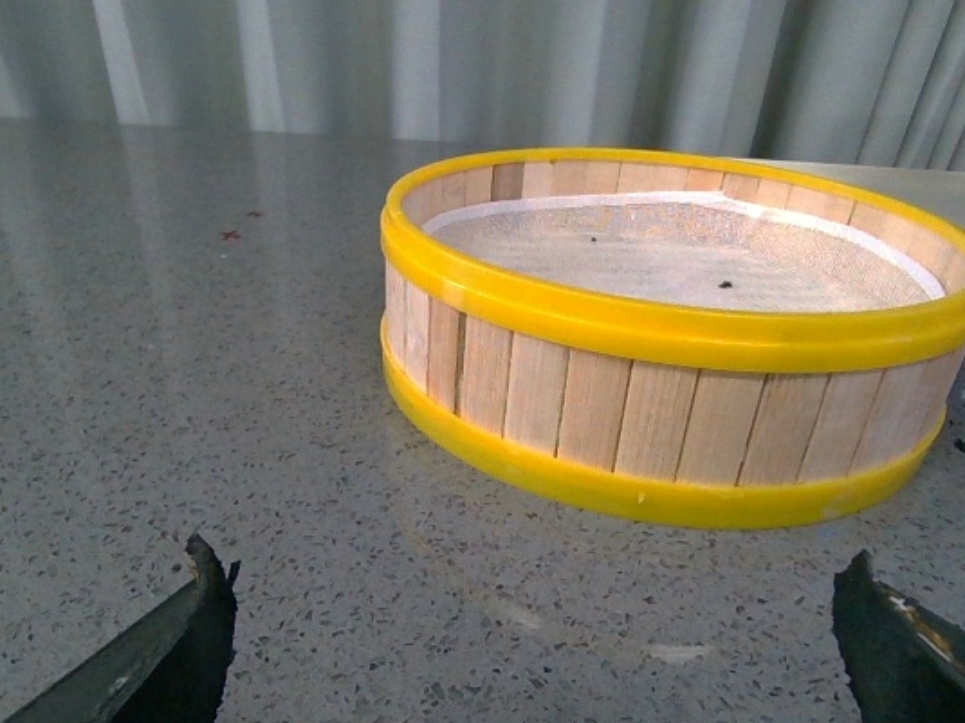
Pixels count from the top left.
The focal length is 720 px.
Seen from the wrist camera, the steamer basket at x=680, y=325 is offset from the fingertips by 1.9 inches right.
In the pointing direction, the distance still to close between the jaws and the steamer basket is 3.9 inches.
